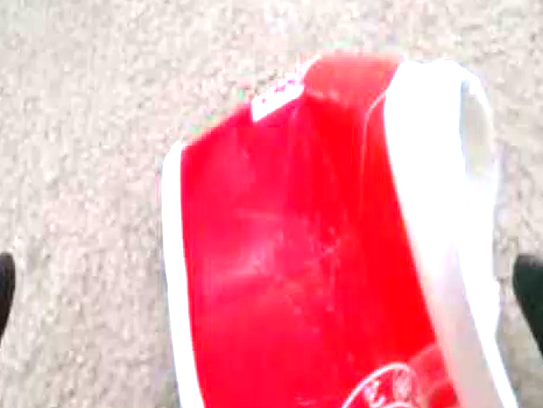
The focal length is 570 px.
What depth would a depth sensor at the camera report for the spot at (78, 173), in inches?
Approximately 7.3 inches.
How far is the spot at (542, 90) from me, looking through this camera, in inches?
7.5 inches.
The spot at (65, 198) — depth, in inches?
It's 7.2 inches away.
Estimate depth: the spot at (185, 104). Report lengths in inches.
Roughly 7.6 inches from the viewpoint.
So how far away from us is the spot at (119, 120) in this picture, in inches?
Approximately 7.6 inches.
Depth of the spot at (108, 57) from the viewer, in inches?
About 8.0 inches from the camera.
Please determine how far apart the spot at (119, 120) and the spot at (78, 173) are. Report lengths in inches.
That's roughly 0.8 inches.
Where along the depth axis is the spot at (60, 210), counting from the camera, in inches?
7.1 inches, roughly.
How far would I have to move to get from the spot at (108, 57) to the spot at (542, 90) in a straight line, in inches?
It's about 5.7 inches.
